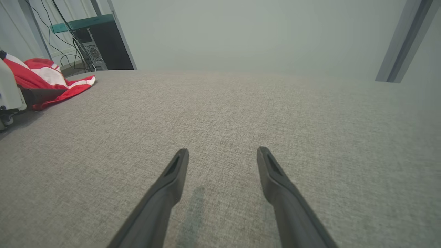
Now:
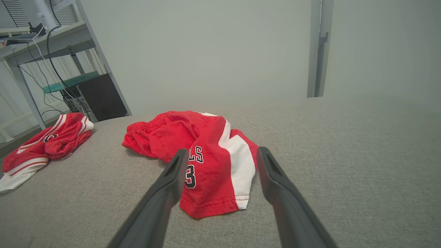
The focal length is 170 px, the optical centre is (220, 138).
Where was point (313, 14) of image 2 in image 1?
out of view
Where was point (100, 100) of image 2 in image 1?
[115, 49]
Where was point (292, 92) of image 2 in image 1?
[354, 70]
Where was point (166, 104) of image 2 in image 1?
[177, 62]
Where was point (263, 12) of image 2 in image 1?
out of view
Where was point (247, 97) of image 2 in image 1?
[285, 67]
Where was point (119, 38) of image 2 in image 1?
out of view
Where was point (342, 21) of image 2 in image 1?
out of view
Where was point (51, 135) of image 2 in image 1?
out of view
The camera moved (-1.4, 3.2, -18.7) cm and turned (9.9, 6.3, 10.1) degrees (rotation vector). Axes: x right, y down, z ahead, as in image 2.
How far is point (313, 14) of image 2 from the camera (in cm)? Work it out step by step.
Match in image 1: out of view, so can't triangulate
Estimated depth ≈ 58.8 cm
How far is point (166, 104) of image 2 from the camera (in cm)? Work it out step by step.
Match in image 1: (177, 62)
Lens distortion: small
With the camera's turn undone = (177, 62) rotated by (-9.9, -6.3, -10.1) degrees = (149, 103)
Disparity in x = 149 − 166 = -17 px
Pixels from centre = 149 − 220 = -71 px
Depth = (focal length × move right − pixels from centre × move ahead) ÷ disparity = (170 × (-1.4) − (-71) × (-18.7)) ÷ (-17) = (-238 − 1327.7) ÷ (-17) = -1565.7 ÷ (-17) = 92.1 cm
